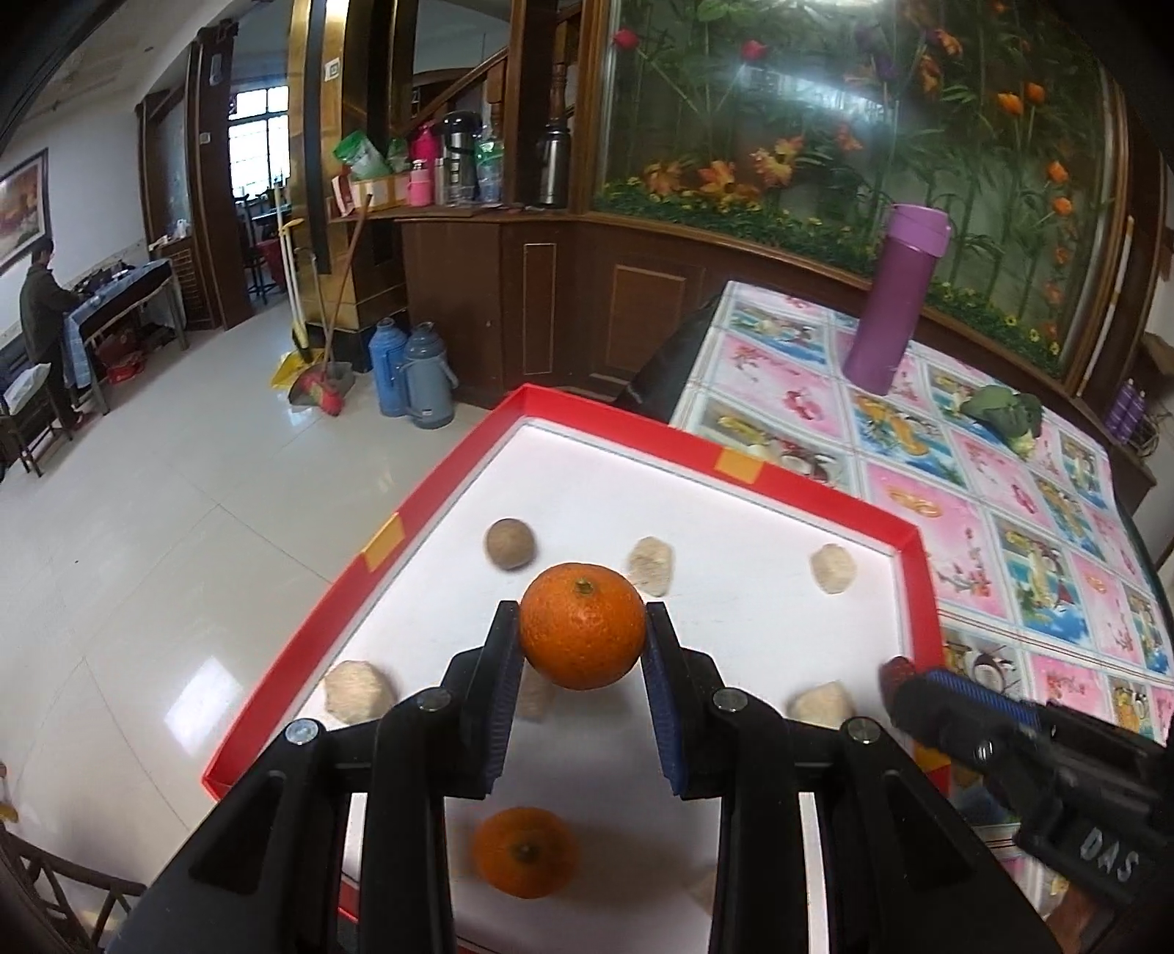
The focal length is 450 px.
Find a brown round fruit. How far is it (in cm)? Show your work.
Position in the image: (510, 543)
Edges: (505, 519), (515, 570)
Span in pixels = sqrt((515 - 505)^2 + (570 - 519)^2) = 52 px
Real span ≈ 2.3 cm
Depth = focal length * real span / span in pixels = 450 * 2.3 / 52 = 19.9 cm
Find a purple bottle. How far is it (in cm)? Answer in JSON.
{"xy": [895, 301], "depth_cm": 35.0}
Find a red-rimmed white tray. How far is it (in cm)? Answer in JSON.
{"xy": [624, 425], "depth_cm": 25.9}
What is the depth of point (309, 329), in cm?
181.0
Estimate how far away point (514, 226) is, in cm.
119.6
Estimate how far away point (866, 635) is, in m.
0.195
